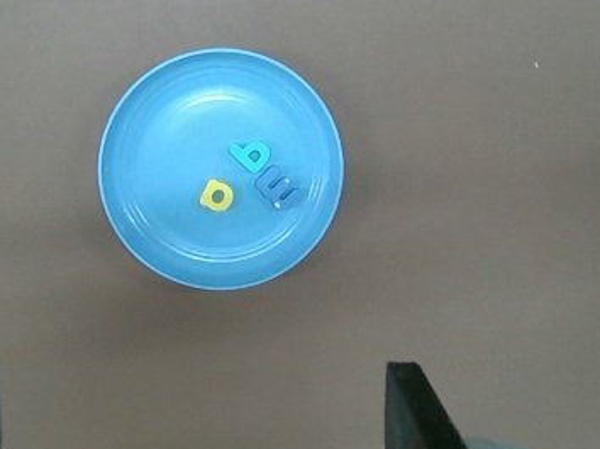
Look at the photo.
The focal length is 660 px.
Is the blue plate located at (221, 155) at a distance of less than 20 cm from the tips of the gripper fingers? Format: JSON -> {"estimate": false}
